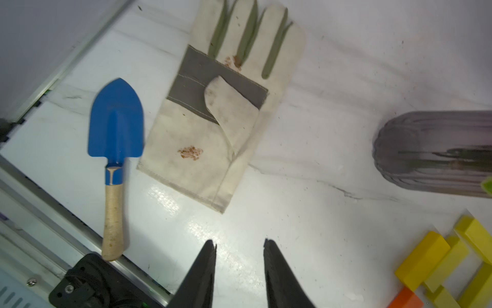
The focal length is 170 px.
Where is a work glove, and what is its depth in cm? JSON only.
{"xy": [221, 119], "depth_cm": 22.3}
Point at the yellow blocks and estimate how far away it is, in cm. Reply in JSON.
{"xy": [426, 261], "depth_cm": 27.4}
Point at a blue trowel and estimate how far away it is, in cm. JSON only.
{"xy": [115, 119], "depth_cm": 21.7}
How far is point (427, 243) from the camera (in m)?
0.278
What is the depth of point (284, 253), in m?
0.259
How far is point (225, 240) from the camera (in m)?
0.247
